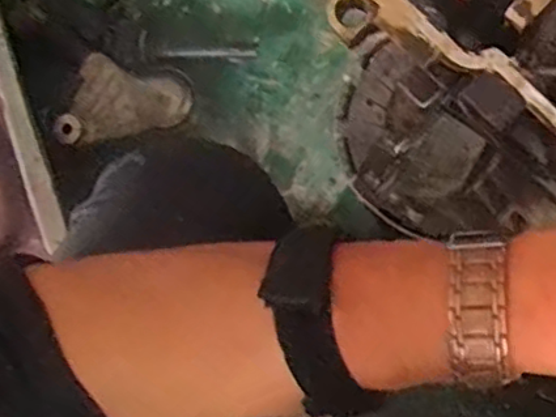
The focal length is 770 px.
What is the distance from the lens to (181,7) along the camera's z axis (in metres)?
0.879

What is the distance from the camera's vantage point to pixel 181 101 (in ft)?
2.670

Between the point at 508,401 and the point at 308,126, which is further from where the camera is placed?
the point at 308,126

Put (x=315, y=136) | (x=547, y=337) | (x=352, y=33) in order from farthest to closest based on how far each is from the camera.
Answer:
(x=315, y=136) > (x=352, y=33) > (x=547, y=337)

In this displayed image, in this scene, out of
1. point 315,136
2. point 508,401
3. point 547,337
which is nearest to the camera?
point 547,337

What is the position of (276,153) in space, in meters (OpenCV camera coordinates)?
(-0.001, -0.059, 0.840)

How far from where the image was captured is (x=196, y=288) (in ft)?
0.968

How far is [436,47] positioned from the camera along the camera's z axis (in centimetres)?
30.8

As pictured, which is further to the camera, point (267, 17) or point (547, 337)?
point (267, 17)

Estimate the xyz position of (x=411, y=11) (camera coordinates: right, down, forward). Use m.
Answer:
(0.054, -0.079, 0.310)

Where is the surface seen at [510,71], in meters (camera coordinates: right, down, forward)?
(0.092, -0.054, 0.301)

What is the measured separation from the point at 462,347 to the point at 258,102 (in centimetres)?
61.8

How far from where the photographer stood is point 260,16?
0.873 m

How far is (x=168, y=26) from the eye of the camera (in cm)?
88.6

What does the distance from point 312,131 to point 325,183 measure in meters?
0.060

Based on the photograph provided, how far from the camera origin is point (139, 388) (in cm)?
29.0

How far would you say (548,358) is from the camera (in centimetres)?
24.7

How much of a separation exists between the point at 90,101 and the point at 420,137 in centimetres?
38.3

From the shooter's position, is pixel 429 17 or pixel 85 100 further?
pixel 85 100

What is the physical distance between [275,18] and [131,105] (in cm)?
19.8

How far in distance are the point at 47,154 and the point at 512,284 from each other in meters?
0.619

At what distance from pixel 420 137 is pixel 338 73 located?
1.039 feet

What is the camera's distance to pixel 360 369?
27.3 cm
